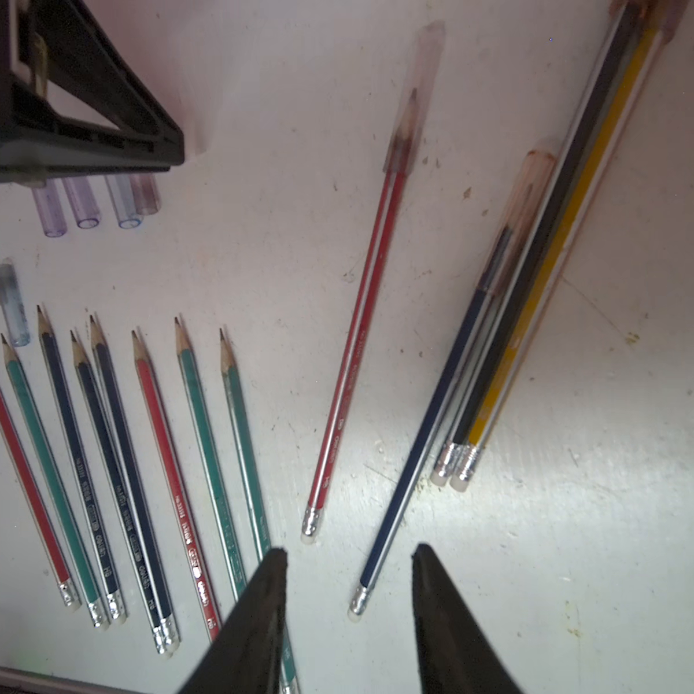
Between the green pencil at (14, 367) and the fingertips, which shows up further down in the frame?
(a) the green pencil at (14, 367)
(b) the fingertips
b
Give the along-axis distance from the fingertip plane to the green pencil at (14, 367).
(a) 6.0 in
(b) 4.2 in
a
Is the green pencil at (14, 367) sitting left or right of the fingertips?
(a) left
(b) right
a
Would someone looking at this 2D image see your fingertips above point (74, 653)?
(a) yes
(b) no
a
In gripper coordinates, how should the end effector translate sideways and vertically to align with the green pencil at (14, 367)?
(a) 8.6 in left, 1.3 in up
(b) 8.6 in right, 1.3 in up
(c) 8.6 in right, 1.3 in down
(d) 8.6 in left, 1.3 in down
d
